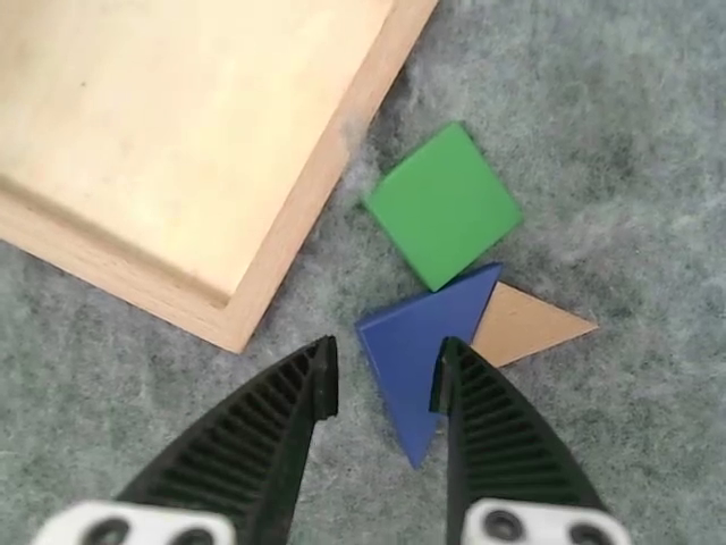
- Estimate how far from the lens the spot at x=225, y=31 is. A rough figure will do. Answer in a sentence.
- It's about 0.15 m away.
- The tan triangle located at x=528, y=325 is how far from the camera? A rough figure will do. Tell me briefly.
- Somewhere near 0.16 m.
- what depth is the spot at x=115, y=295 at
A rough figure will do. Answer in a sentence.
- Its depth is about 0.14 m.
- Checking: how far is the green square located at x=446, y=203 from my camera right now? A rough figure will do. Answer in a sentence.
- I'd say 0.15 m.
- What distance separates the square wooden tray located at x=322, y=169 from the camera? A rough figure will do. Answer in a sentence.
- The depth is 0.15 m.
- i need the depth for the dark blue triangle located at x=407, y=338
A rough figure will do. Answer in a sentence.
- It's about 0.15 m away.
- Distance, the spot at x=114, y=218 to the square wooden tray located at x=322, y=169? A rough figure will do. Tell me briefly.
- Estimated: 0.06 m.
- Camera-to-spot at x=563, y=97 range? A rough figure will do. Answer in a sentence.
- I'd estimate 0.16 m.
